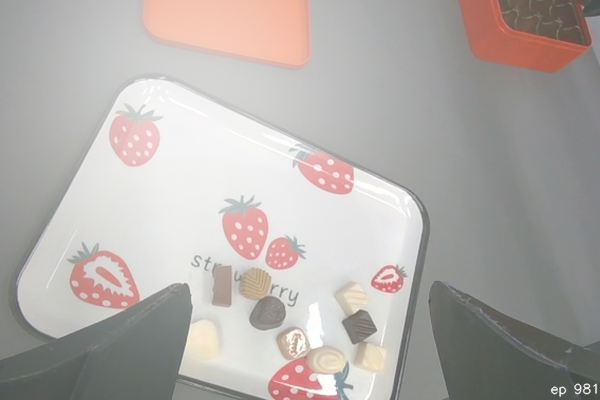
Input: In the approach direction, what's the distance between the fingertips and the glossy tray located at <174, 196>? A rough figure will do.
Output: 20 cm
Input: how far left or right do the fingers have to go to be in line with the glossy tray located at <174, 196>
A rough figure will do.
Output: left 13 cm
